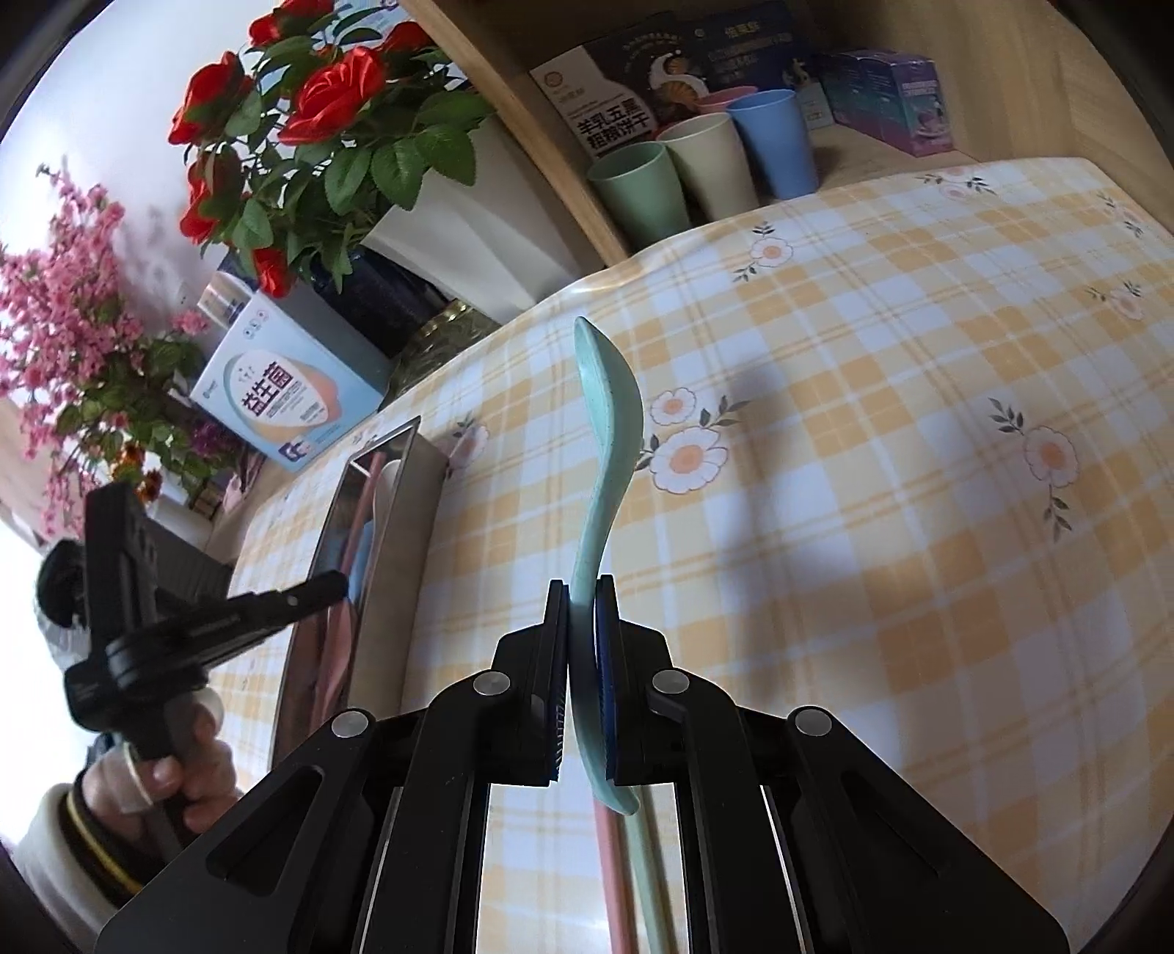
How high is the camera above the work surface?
~16.9 cm.
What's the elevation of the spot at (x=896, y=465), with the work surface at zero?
~0.0 cm.
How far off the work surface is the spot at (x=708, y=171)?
~4.1 cm.
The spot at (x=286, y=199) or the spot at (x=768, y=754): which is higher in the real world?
The spot at (x=286, y=199).
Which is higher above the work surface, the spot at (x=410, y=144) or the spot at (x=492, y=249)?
The spot at (x=410, y=144).
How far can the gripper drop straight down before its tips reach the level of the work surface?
~6.1 cm.
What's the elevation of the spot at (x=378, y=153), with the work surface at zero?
~20.0 cm.
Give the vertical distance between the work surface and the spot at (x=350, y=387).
~2.2 cm.
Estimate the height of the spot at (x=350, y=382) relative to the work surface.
~2.8 cm.
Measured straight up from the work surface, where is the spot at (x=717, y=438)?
~0.0 cm.
